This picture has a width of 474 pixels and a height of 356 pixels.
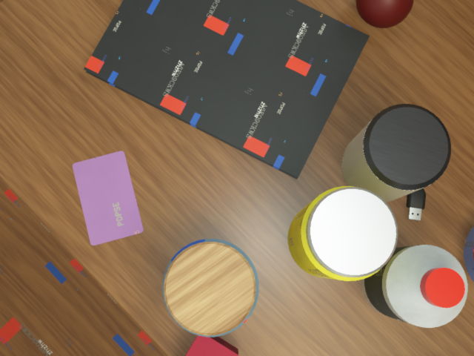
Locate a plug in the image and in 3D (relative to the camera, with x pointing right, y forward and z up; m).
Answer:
(415, 204), at (0.177, 0.588, -0.026)

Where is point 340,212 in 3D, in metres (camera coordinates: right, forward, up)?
(0.079, 0.453, -0.026)

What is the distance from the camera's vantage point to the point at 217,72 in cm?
60.5

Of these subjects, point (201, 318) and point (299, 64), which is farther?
point (299, 64)

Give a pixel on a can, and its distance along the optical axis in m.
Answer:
[398, 152], 0.493 m

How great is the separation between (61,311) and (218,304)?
1.04 m

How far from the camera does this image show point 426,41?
62.2 cm

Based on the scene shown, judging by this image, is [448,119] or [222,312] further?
[448,119]

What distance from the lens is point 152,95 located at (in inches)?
23.67

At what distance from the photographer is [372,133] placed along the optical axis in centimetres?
49.5

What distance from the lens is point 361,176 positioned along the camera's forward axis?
53.1cm

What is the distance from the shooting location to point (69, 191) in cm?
59.6

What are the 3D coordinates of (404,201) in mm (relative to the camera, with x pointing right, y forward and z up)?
(169, 597, -24)

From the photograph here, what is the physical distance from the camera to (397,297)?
0.48 meters

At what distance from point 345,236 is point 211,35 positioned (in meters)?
0.27

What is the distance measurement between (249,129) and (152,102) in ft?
0.34

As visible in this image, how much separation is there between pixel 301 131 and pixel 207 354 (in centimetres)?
23.3

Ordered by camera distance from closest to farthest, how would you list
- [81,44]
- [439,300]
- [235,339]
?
[439,300] → [235,339] → [81,44]

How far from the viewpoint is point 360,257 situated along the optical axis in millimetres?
448
